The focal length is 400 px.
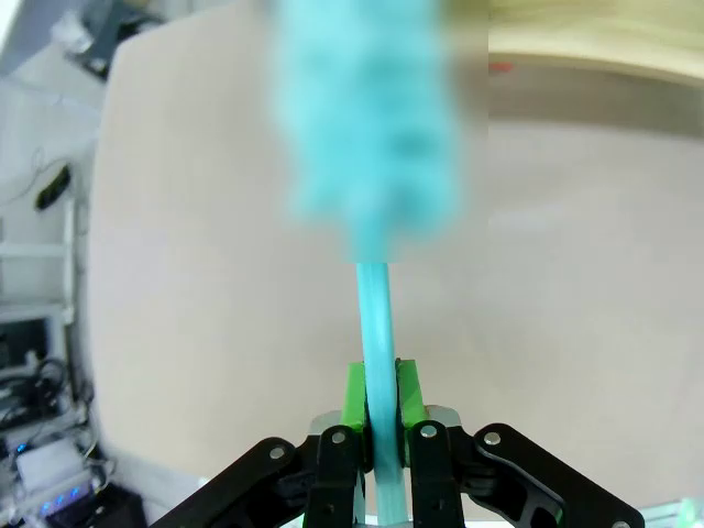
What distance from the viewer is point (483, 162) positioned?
0.352 meters

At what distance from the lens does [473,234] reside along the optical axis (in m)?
0.357

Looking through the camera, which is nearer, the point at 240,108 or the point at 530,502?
the point at 530,502

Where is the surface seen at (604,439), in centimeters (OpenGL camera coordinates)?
(25.6, -17.4, -33.0)

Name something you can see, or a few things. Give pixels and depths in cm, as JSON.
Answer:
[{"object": "teal duster", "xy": [369, 121], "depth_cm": 10.9}]

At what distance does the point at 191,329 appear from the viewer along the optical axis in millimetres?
434

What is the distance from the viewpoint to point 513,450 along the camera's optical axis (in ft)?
0.296

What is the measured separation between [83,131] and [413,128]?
2205 mm

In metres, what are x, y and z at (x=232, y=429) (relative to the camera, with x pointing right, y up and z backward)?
(-0.144, -0.186, -0.426)

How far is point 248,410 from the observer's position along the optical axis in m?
0.420

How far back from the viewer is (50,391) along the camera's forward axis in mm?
1405

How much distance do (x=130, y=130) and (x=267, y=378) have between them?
14.64 inches

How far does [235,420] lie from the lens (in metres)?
0.424

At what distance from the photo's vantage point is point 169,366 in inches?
17.50

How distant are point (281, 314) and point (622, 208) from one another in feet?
1.175

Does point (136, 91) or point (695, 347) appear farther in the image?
point (136, 91)

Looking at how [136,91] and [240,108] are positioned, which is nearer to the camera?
[240,108]

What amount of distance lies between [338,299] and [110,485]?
6.670 ft
